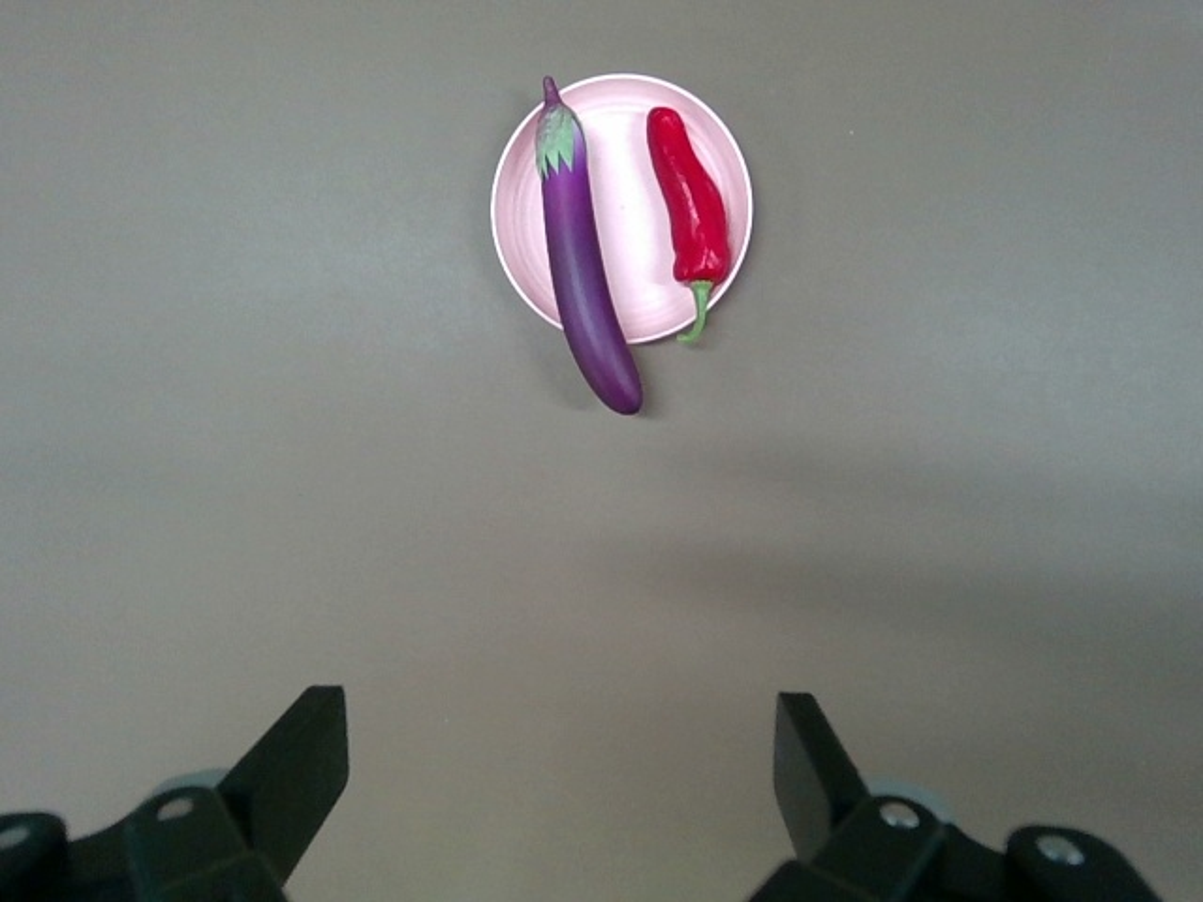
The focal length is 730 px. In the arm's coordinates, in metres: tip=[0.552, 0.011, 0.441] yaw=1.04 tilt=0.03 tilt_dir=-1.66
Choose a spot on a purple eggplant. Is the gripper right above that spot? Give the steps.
Purple eggplant: at (594, 337)
Going straight down, the gripper lands at: (611, 480)
Offset right in the picture: about -0.007 m
Offset up in the picture: about 0.113 m
Picture right, in the arm's axes = (cos(yaw), sin(yaw)) = (cos(1.04), sin(1.04)) = (0.506, 0.862)
Picture up, in the arm's axes = (-sin(yaw), cos(yaw)) = (-0.862, 0.506)
Move = offset right * picture right + offset up * picture up = -0.007 * (0.506, 0.862) + 0.113 * (-0.862, 0.506) = (-0.101, 0.051) m
New position = tip + move = (0.552, 0.011) + (-0.101, 0.051) = (0.451, 0.062) m
Distance to move = sqrt((-0.101)^2 + 0.051^2) = 0.113 m
Lined up (within 0.02 m)? 0.113 >= 0.02, so no
